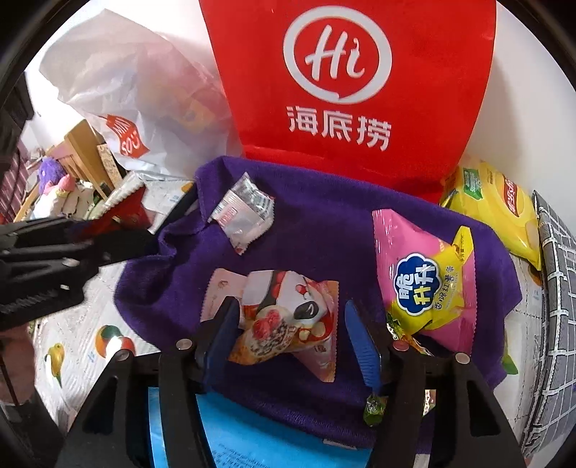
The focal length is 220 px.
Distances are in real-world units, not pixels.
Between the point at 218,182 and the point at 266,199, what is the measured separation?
75mm

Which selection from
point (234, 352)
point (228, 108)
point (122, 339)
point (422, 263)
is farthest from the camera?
point (228, 108)

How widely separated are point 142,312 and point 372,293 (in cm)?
20.3

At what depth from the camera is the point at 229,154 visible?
0.265 m

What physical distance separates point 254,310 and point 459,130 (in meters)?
0.187

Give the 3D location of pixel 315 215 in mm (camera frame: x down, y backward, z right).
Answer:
(-30, -223, 24)

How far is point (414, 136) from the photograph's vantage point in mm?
139

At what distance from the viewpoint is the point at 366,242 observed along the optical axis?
7.86 inches

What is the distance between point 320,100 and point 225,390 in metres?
0.225

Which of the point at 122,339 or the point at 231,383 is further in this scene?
the point at 122,339

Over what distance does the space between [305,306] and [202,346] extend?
0.188 ft

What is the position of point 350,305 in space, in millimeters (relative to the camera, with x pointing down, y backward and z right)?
(31, -107, 29)

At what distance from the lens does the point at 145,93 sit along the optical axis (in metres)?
0.158

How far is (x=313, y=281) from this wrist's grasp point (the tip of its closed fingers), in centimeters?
1.9

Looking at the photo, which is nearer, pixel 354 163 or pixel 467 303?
pixel 467 303

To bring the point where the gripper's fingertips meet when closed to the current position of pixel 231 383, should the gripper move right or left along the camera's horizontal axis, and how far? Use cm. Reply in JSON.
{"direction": "left", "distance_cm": 4.2}

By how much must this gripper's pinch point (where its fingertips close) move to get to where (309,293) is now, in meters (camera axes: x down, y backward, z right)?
(-0.010, 0.009, 0.008)

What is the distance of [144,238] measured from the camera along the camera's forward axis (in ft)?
0.385

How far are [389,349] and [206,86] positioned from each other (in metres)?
0.308

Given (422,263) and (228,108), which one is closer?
(422,263)

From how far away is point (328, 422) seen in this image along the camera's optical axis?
104 millimetres

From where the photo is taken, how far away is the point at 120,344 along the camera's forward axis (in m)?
0.165

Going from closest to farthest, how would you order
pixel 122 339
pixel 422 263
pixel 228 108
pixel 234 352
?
pixel 234 352, pixel 422 263, pixel 122 339, pixel 228 108

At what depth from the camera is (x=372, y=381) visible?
0.222 feet

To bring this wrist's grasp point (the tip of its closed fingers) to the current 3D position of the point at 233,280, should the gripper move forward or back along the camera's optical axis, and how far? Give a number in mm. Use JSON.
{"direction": "forward", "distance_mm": 49}

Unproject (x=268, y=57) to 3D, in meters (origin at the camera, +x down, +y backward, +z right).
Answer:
(-0.153, -0.132, -0.020)

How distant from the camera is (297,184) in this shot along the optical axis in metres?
0.226
